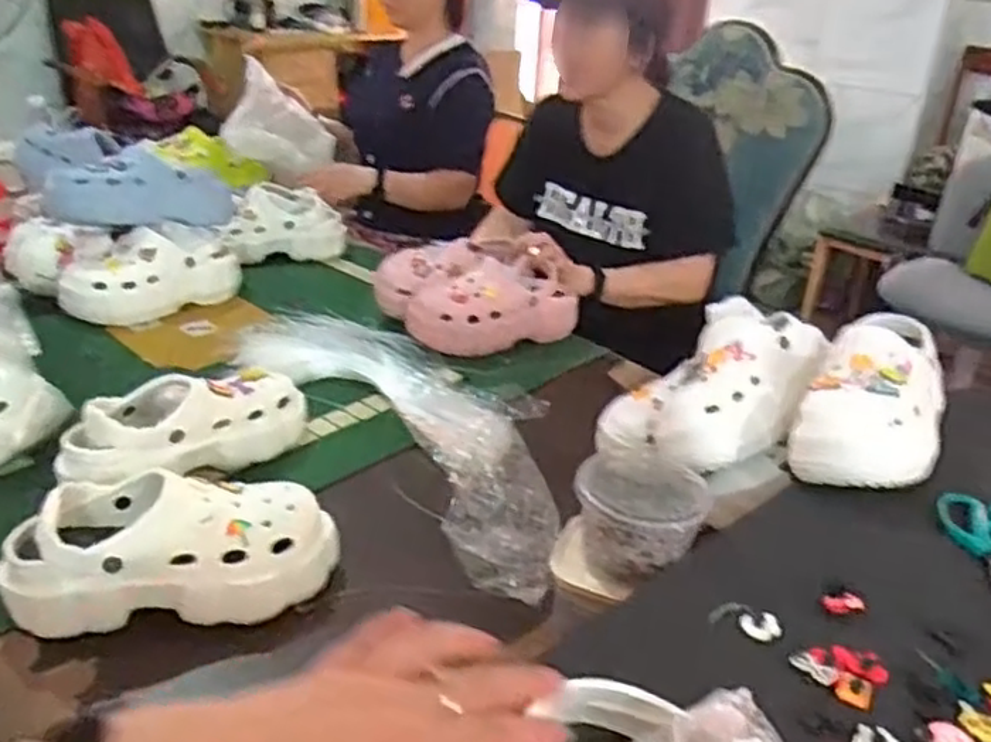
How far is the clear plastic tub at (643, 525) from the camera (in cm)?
76.4
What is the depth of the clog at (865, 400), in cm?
86.9
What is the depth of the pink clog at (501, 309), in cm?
130.0
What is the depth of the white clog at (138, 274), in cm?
129.6
